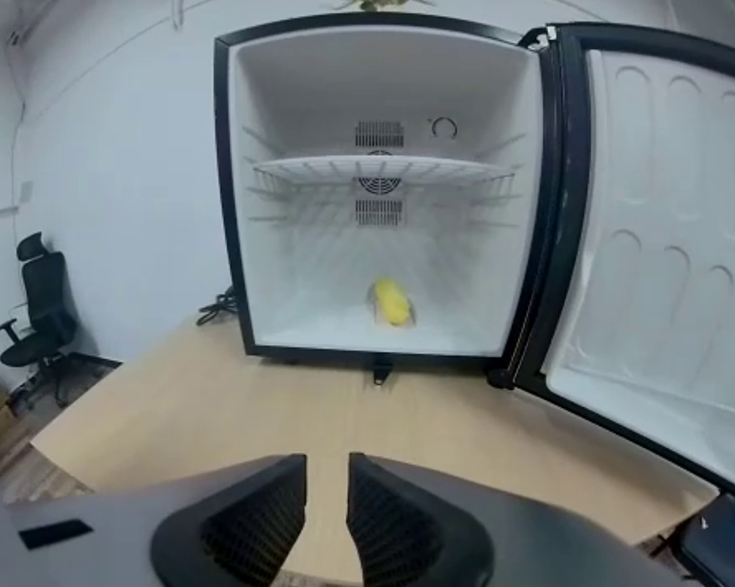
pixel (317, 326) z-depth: 0.404 m
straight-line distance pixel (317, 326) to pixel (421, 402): 0.202 m
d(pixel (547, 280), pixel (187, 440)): 0.460 m
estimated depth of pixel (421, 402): 0.316 m
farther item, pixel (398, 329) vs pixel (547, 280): pixel (398, 329)
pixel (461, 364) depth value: 0.357 m
